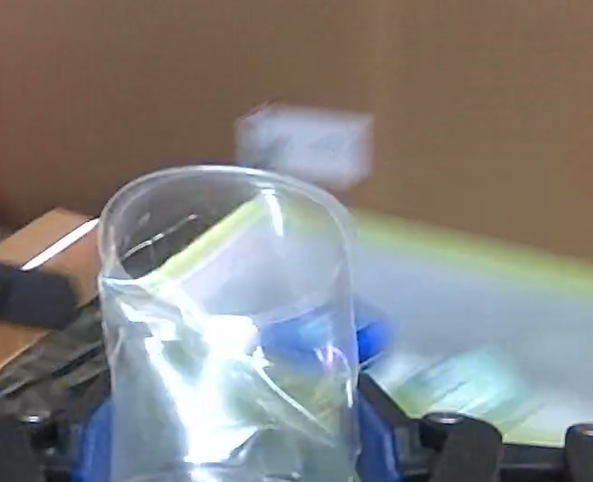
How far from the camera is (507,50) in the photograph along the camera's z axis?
34.8 centimetres

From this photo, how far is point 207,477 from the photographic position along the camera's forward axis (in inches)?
4.28

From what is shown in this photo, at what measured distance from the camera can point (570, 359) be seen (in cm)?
39.7

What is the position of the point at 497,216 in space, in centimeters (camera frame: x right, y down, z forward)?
(12.1, -1.4, 39.2)

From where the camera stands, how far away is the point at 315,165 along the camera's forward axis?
1.407 ft

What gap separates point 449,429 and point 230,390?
0.128 feet

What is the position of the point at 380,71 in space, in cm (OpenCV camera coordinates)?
(5.0, -9.9, 38.5)

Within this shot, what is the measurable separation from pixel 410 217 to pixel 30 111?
32.5 centimetres

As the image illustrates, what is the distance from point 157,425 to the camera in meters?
0.111

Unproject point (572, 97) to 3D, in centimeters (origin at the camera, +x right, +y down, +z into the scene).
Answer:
(15.3, -7.7, 34.3)

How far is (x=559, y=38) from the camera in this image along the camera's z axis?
0.333 metres

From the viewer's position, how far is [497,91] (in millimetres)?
360

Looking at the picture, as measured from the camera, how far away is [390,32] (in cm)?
37.2

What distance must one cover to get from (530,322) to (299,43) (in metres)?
0.222

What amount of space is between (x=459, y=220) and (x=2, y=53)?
0.390 meters

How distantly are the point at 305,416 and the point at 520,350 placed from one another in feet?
1.081

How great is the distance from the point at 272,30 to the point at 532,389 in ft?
0.926

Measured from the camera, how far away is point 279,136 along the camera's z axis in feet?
1.419
